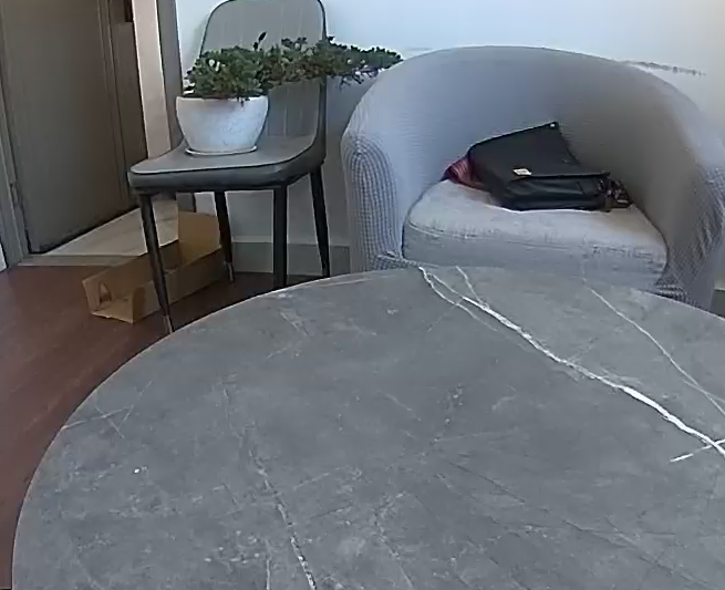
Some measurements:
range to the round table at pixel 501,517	10.6 inches
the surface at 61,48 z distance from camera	95.9 inches
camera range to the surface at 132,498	11.2 inches
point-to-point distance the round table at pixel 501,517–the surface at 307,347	7.4 inches
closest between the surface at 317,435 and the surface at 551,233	The surface at 317,435
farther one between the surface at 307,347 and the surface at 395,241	The surface at 395,241
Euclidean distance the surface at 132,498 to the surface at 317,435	3.8 inches
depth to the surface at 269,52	60.9 inches
